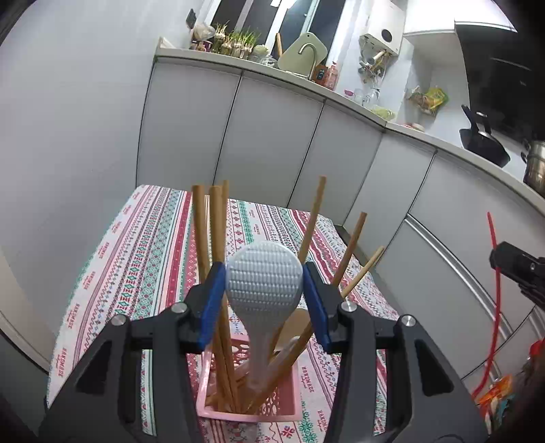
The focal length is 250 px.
Prompt: How far into the scene is the white rice paddle seen at [263, 290], counting from the camera?
(1) 10.7 centimeters (2) 6.4 centimeters
Response: 1

Prompt: Which lies at the greater depth: pixel [420, 251] or pixel [393, 66]?
(1) pixel [393, 66] (2) pixel [420, 251]
Response: 1

Prompt: which is nearer, pixel [215, 181] or pixel [281, 206]
(1) pixel [281, 206] (2) pixel [215, 181]
Response: 2

Prompt: How much depth separates pixel [83, 166] from pixel [245, 87]?
(1) 38.2 centimeters (2) 22.5 centimeters
Response: 1

